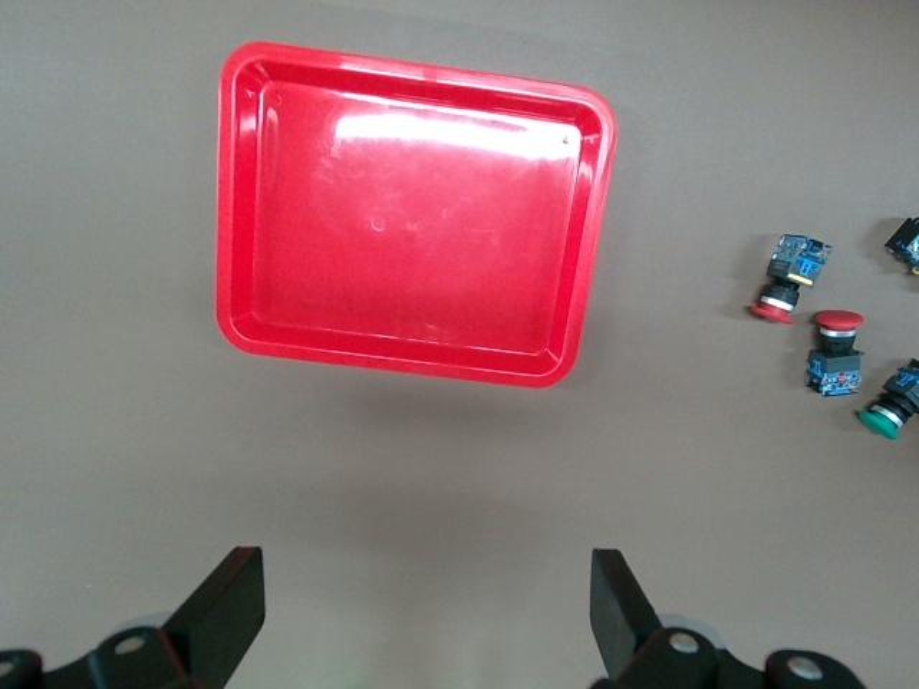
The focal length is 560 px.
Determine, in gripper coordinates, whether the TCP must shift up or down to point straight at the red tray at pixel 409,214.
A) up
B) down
A) up
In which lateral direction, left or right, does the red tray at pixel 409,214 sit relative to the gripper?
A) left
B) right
A) left
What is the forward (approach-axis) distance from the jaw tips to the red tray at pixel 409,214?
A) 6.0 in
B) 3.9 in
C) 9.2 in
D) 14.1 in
D) 14.1 in
